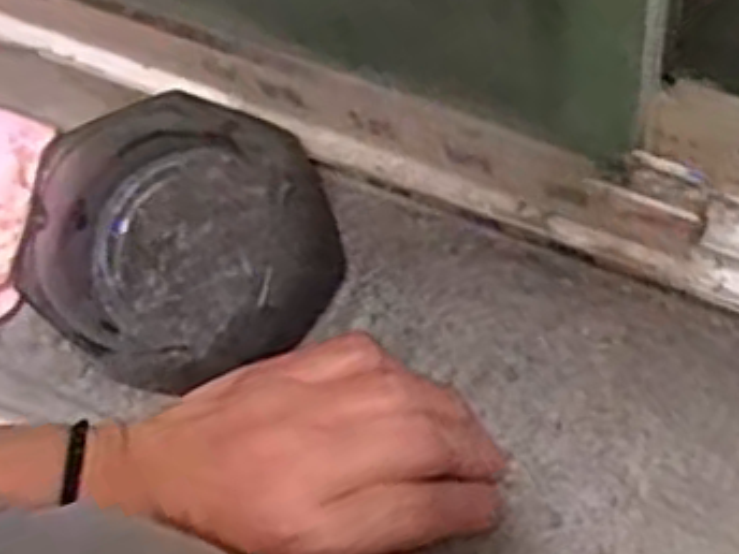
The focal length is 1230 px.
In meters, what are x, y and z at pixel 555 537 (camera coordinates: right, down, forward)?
(0.069, 0.097, 0.454)

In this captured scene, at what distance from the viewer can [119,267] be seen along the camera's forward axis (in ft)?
1.603

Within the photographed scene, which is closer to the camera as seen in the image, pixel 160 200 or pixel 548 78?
pixel 548 78

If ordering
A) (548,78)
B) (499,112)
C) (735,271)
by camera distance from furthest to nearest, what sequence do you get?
(735,271), (499,112), (548,78)

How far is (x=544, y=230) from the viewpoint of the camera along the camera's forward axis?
0.480 metres

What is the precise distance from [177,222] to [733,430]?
229mm

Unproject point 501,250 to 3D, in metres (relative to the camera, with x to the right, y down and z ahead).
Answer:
(0.052, -0.010, 0.482)

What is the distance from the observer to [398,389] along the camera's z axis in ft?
1.437

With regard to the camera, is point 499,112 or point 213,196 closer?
point 499,112

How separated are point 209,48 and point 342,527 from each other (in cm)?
18.2

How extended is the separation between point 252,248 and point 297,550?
0.127 meters

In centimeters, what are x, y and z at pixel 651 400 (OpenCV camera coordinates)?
(10.6, 4.7, 45.8)

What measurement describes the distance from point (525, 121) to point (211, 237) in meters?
0.144

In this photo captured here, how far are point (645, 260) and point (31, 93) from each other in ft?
0.862

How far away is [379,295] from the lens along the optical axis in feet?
1.590

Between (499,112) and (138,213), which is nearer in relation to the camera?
(499,112)

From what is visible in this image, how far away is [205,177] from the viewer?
500 mm

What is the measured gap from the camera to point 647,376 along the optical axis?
46.0 cm

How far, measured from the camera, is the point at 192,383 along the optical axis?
0.466 meters

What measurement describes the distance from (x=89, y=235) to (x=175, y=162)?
0.043m

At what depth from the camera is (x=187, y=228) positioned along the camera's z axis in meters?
0.495

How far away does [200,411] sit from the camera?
45.6 centimetres

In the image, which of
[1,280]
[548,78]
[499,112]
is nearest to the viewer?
[548,78]
